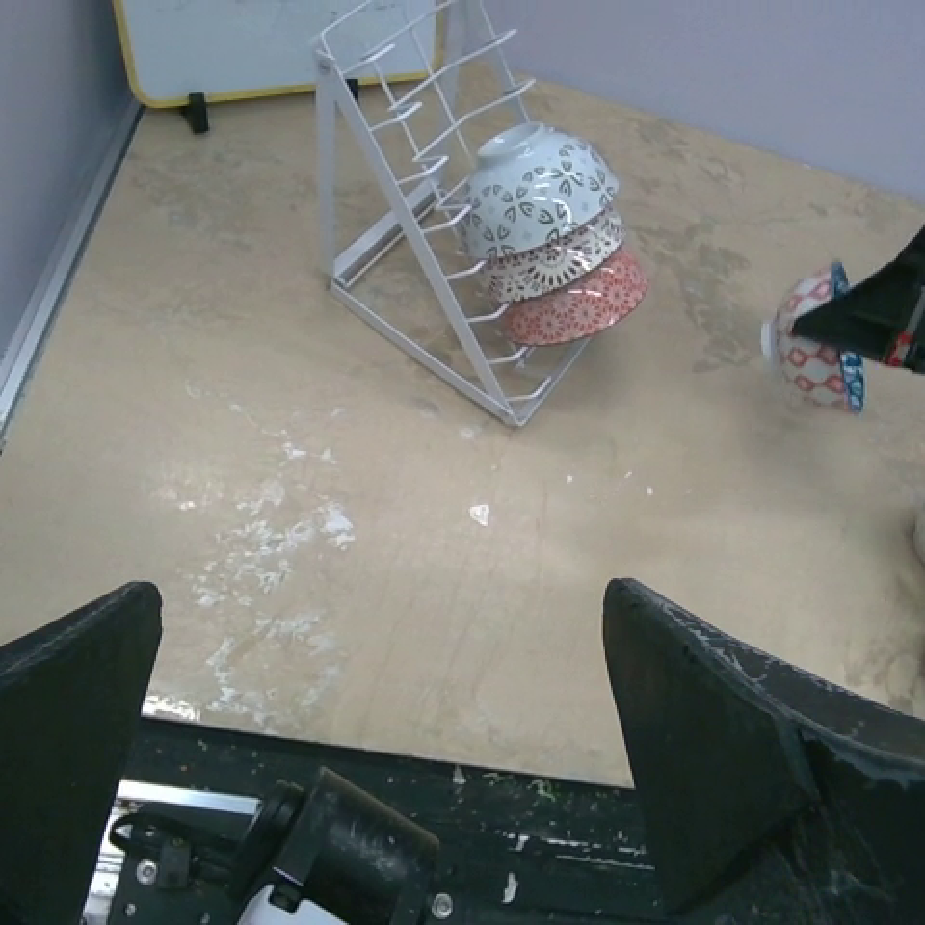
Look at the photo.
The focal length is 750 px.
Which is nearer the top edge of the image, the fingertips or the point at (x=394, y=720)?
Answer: the fingertips
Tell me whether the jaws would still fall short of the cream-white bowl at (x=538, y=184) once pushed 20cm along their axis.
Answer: yes
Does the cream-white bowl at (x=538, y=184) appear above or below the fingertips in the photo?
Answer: above
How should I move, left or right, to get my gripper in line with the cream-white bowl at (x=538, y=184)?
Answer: right
